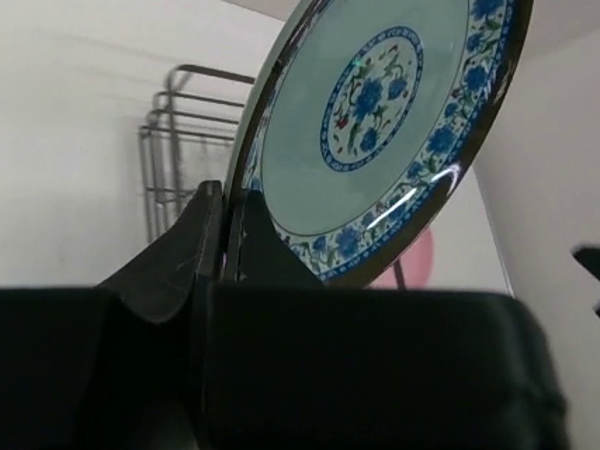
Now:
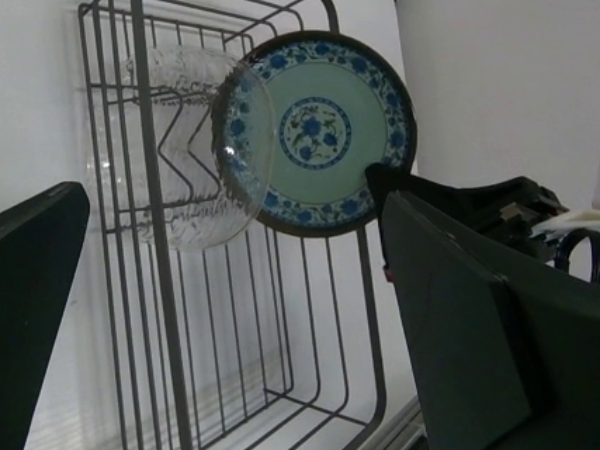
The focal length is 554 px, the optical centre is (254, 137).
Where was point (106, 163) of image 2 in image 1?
hidden
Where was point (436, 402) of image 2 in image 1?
on the gripper
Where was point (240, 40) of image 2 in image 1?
hidden
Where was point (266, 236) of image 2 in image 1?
hidden
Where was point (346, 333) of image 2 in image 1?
hidden
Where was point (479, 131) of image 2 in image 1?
[562, 230]
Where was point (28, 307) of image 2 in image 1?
on the gripper
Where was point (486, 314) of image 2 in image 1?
on the gripper
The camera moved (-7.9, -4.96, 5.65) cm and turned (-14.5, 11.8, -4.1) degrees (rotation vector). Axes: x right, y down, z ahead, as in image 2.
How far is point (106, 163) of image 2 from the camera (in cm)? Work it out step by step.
Same point in image 1: hidden, so can't triangulate
Depth ≈ 43.4 cm
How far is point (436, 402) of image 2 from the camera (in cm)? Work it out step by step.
Same point in image 1: it moves with the camera, so can't triangulate
Depth ≈ 10.6 cm
